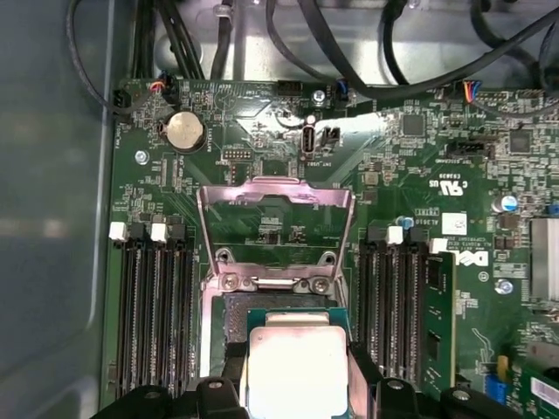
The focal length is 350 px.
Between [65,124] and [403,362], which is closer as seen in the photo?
[65,124]

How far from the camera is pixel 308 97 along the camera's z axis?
189 millimetres

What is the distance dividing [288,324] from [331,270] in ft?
0.136

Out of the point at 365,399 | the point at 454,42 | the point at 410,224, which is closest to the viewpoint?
the point at 365,399

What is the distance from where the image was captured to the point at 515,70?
19.9cm

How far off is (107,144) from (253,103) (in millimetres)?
81

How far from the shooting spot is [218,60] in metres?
0.202

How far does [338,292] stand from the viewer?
0.590 ft

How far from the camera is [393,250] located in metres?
0.176

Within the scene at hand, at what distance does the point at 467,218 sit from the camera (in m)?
0.184

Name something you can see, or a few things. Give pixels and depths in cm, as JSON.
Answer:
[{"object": "green circuit board", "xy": [410, 174], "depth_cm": 18.5}, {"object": "round silver coin battery", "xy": [185, 131], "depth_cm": 18.1}]

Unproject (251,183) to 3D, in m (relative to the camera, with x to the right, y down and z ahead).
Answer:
(-0.010, -0.011, 0.131)

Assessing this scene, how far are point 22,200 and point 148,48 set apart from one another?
0.124 meters

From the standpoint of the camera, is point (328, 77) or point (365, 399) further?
point (328, 77)

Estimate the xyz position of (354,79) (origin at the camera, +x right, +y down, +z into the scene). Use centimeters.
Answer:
(3.6, -6.2, 16.1)

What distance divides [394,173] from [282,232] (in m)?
0.068

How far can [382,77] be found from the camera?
0.202 metres

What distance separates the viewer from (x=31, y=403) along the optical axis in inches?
5.29
